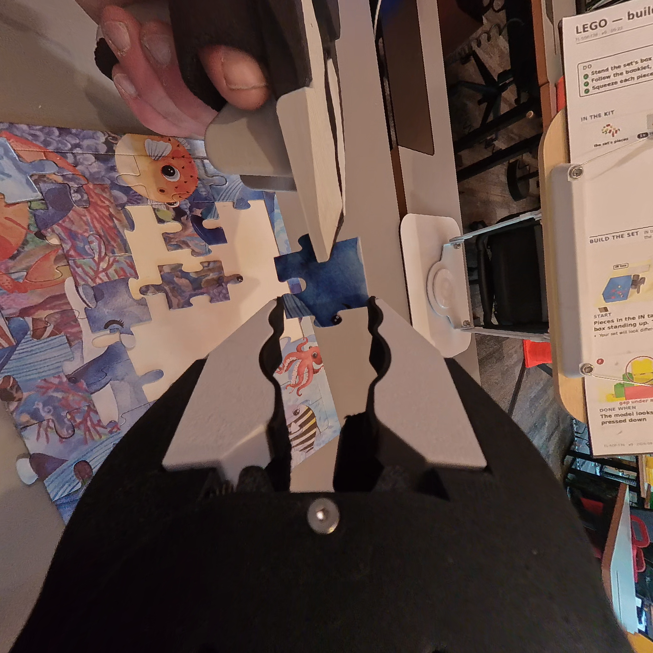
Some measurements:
deeper object, the surface at (337, 386) vs the surface at (3, 532) = the surface at (337, 386)
deeper object, the jigsaw puzzle located at (106, 282) vs the stand located at (615, 229) = the stand
deeper object, the red octopus located at (302, 365) vs the surface at (44, 416) = the red octopus located at (302, 365)
deeper object, the surface at (531, 451) vs the surface at (501, 300) = the surface at (501, 300)
deeper object, the surface at (487, 413) vs the surface at (5, 296) = the surface at (5, 296)
real distance the surface at (3, 532) to the red octopus located at (302, 365) = 215 millimetres
